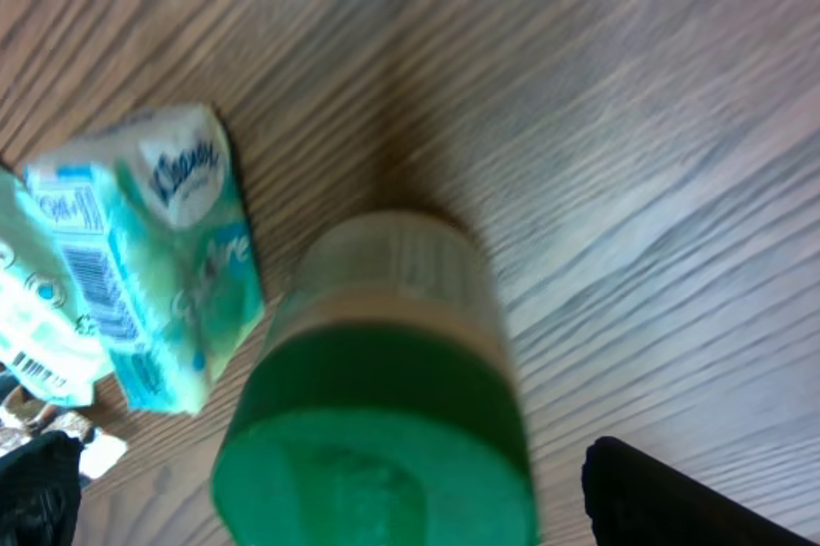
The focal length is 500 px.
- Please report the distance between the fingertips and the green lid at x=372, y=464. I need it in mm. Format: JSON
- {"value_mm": 10}
